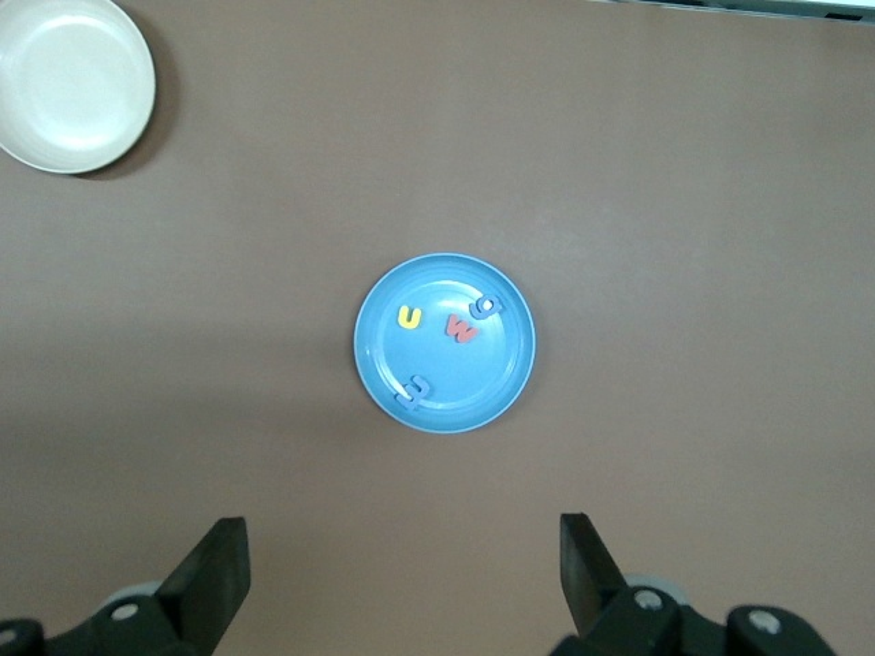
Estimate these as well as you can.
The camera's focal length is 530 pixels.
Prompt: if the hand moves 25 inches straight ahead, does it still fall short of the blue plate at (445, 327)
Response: Nope.

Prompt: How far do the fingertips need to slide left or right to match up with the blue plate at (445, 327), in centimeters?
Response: Right: 2 centimeters.

